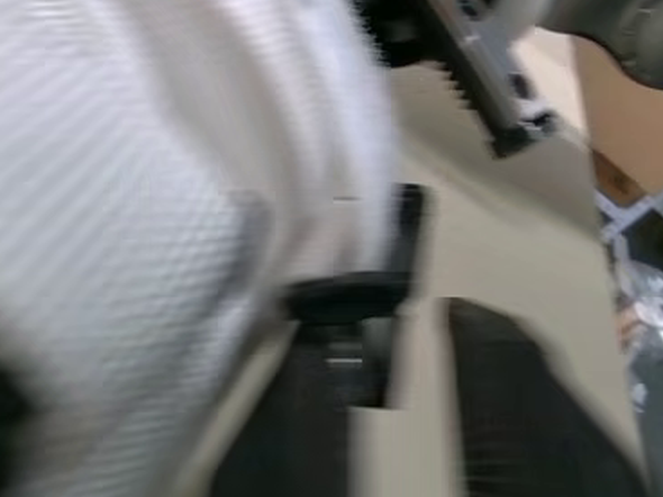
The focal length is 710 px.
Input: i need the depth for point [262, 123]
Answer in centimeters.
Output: ~8.1 centimeters
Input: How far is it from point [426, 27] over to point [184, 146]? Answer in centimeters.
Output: ~9.3 centimeters
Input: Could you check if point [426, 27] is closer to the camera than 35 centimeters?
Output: Yep
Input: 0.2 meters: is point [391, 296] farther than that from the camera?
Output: Nope
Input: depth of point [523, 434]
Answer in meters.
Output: ~0.070 meters
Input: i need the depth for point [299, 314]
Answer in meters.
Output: ~0.087 meters
